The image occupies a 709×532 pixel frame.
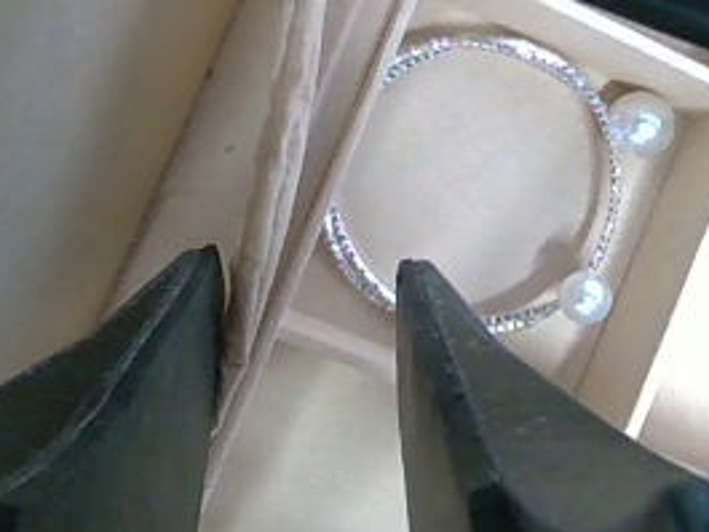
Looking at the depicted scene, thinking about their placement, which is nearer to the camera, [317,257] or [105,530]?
[105,530]

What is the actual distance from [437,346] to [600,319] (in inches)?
5.11

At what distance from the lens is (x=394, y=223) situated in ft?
0.769

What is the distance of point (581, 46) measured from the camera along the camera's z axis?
0.224 meters

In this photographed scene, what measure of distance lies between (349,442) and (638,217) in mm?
83

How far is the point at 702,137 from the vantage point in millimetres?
231

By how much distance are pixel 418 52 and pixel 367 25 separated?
56 mm

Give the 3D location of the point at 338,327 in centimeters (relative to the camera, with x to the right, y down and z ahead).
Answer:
(-0.4, 1.3, 23.3)

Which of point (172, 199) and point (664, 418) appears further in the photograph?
point (664, 418)

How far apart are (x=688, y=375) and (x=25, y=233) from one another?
17.4 cm

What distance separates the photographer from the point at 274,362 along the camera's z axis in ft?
0.774

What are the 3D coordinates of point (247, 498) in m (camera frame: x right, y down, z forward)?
(-0.024, 0.051, 0.240)

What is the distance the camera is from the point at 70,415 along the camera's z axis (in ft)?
0.296

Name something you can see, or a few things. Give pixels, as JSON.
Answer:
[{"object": "silvery bangle", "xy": [493, 44]}]

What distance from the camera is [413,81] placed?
0.750 feet

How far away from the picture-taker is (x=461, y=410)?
9.2 centimetres

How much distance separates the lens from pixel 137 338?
0.362 ft

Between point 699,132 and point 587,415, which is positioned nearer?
point 587,415
